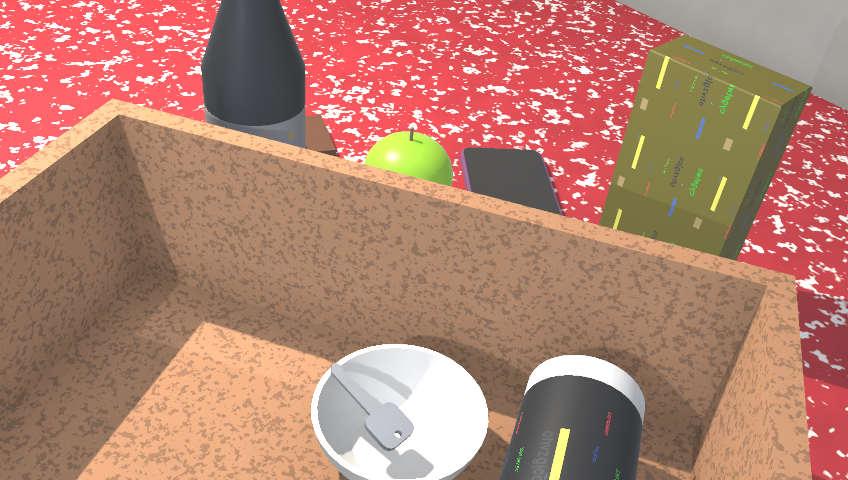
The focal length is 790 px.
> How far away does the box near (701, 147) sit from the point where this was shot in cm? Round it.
46 cm
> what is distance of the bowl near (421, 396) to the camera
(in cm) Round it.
44 cm
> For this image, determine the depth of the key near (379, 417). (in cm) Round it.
41 cm
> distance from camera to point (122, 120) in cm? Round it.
45 cm
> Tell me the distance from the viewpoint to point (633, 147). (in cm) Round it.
49 cm
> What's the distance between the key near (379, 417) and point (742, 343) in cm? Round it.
19 cm
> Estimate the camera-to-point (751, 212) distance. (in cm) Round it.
48 cm
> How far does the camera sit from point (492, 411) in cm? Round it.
45 cm
